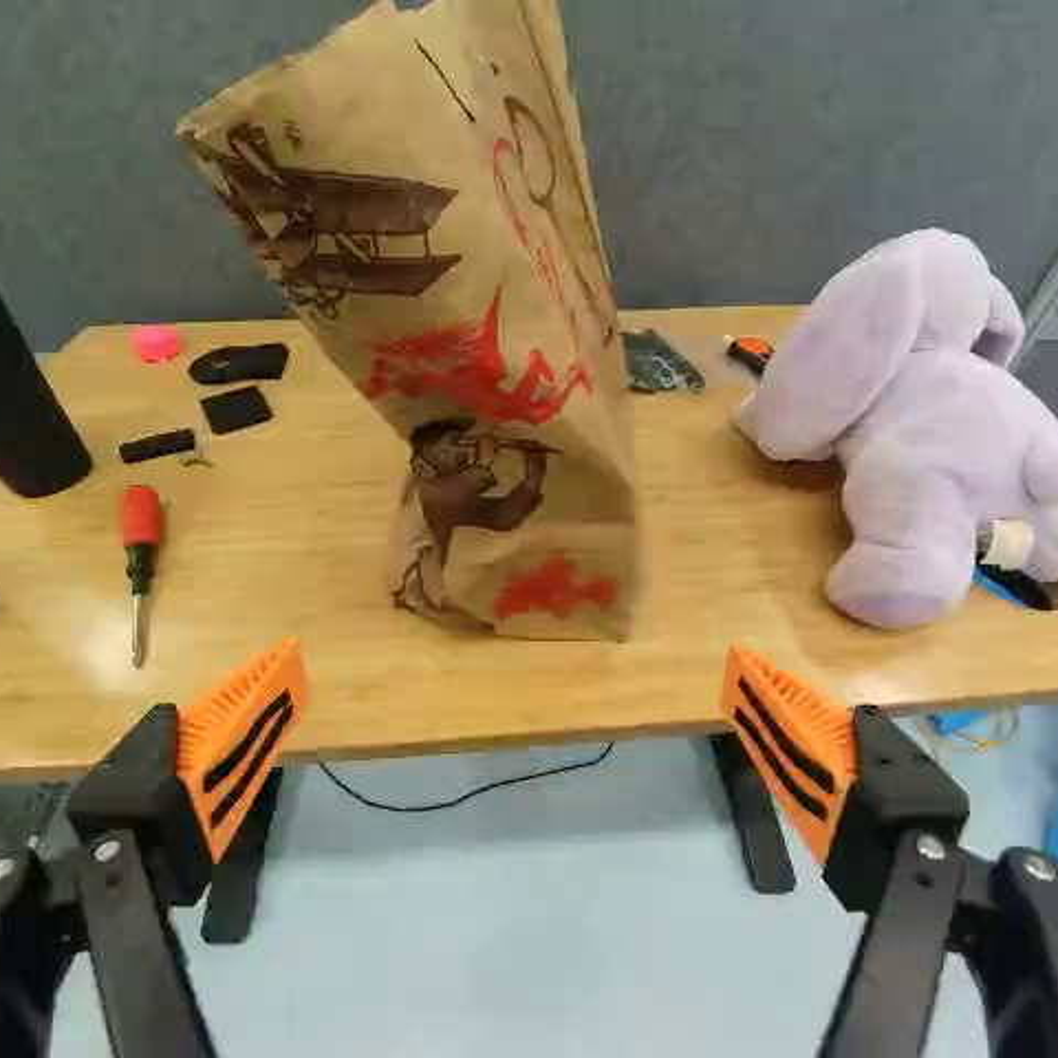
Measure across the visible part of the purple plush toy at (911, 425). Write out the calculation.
Physical span ~ 22.2 cm
Edges: (834, 278), (976, 547)
Span in the image = sqrt((976 - 834)**2 + (547 - 278)**2) = 304 px
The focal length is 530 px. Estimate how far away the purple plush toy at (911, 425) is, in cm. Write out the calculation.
Distance from the camera = focal length * physical span / span in the image = 530 * 22.2 / 304 = 38.7 cm
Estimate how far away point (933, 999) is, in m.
0.080
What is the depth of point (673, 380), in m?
0.611
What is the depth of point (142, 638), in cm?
36.9
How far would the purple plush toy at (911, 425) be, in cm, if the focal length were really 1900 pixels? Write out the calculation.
Distance from the camera = focal length * physical span / span in the image = 1900 * 22.2 / 304 = 138.8 cm
